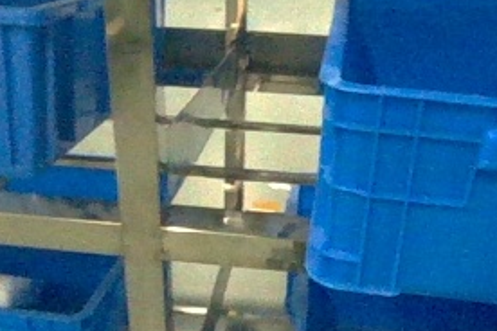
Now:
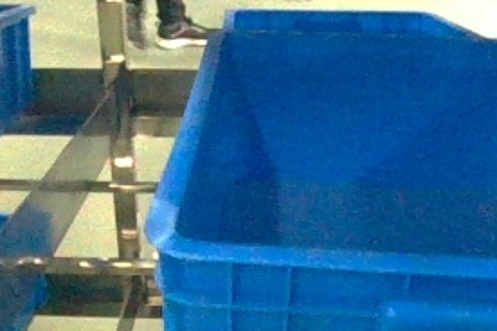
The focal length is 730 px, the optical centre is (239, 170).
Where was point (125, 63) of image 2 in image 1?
[243, 28]
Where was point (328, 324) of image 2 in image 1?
[445, 146]
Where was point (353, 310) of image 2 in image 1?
[464, 135]
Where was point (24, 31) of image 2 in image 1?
out of view
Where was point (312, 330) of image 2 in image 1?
[434, 150]
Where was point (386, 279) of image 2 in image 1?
[489, 113]
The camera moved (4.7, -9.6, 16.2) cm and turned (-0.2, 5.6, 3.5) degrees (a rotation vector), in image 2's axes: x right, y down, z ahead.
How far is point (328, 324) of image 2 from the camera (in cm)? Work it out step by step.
In image 1: (445, 146)
Lens distortion: small
Corrected for the turn = (445, 146) rotated by (0.2, -5.6, -3.5) degrees = (368, 134)
Shift in y = 134 - 324 = -190 px
Pixels from centre = 134 - 170 = -36 px
Depth = (focal length × move down - pixels from centre × move ahead) / shift = (730 × (-9.6) - (-36) × 16.2) / (-190) = (-7008 - (-583.2)) / (-190) = -6424.8 / (-190) = 33.8 cm
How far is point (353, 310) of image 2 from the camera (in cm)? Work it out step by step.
In image 1: (464, 135)
Lens distortion: small
Corrected for the turn = (464, 135) rotated by (0.2, -5.6, -3.5) degrees = (385, 122)
Shift in y = 122 - 310 = -188 px
Pixels from centre = 122 - 170 = -48 px
Depth = (focal length × move down - pixels from centre × move ahead) / shift = (730 × (-9.6) - (-48) × 16.2) / (-188) = (-7008 - (-777.6)) / (-188) = -6230.4 / (-188) = 33.1 cm
